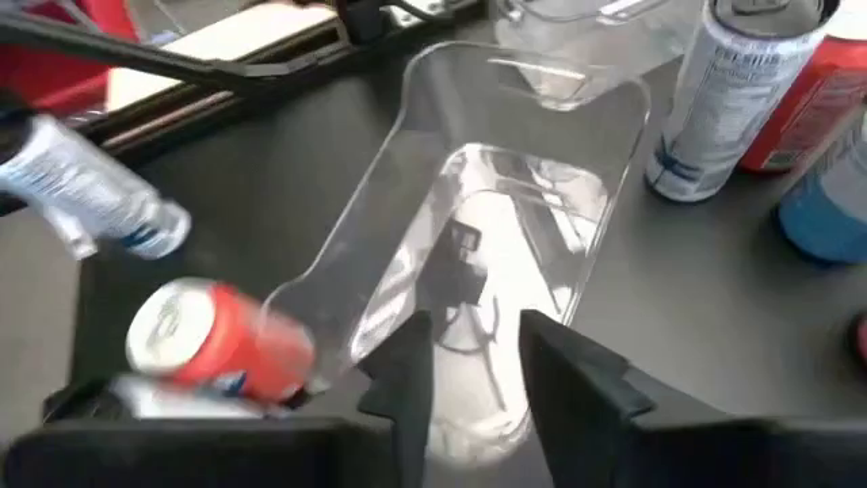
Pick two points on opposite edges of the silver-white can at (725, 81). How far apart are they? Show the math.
Real size ~ 5.7 cm
Opposite edges: (687, 55), (771, 112)
Apparent size = sqrt((771 - 687)**2 + (112 - 55)**2) = 102 px
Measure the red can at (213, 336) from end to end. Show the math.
Real size ~ 12.9 cm
Opposite edges: (134, 318), (313, 359)
Apparent size = sqrt((313 - 134)**2 + (359 - 318)**2) = 184 px
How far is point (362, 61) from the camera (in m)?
0.49
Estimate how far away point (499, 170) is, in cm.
39.4
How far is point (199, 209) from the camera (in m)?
0.46
